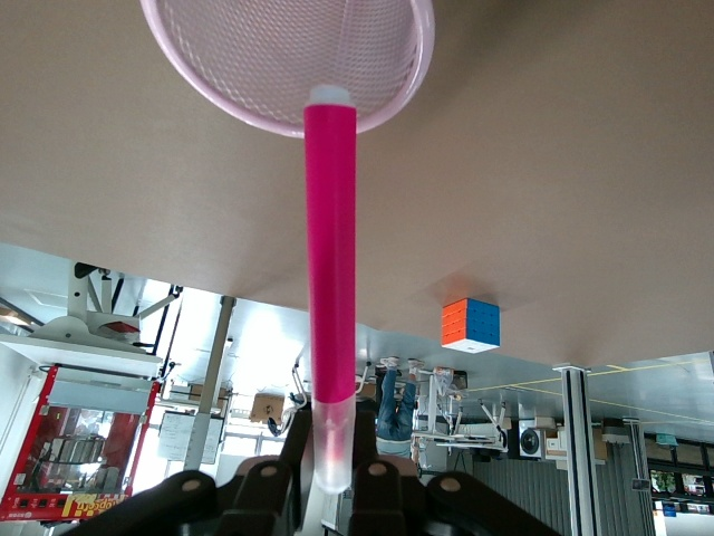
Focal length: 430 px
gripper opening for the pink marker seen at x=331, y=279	1.3cm
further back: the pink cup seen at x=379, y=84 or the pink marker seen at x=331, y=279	the pink cup
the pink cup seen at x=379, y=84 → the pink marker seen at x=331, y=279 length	8.7cm
